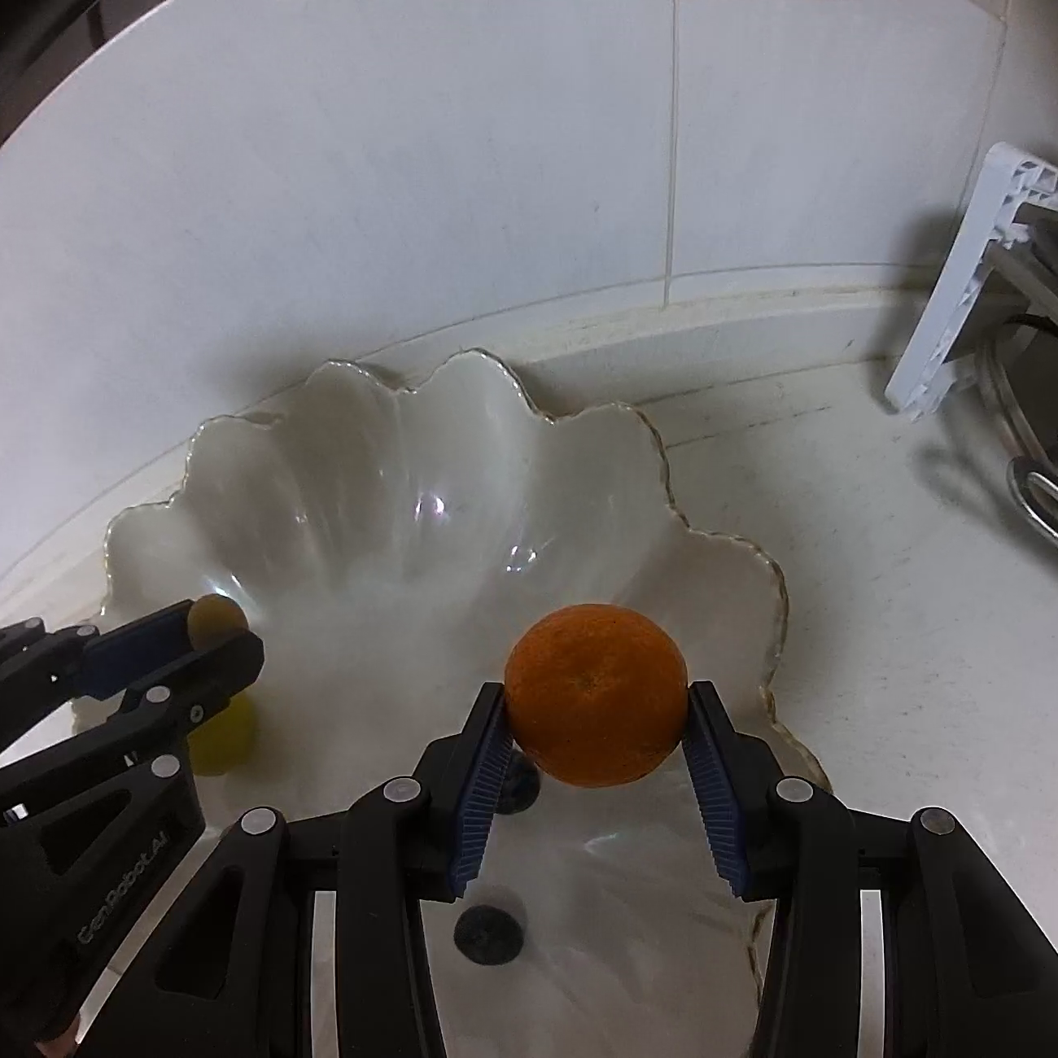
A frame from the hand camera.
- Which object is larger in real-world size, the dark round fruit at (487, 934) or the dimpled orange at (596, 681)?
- the dimpled orange
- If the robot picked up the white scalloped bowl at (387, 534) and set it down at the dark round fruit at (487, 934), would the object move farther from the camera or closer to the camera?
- closer
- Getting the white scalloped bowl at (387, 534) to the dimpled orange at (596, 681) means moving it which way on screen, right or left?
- right
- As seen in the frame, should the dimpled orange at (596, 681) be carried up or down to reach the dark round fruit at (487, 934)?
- down
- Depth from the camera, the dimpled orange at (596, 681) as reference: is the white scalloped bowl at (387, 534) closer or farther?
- farther
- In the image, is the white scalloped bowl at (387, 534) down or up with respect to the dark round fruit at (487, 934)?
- up
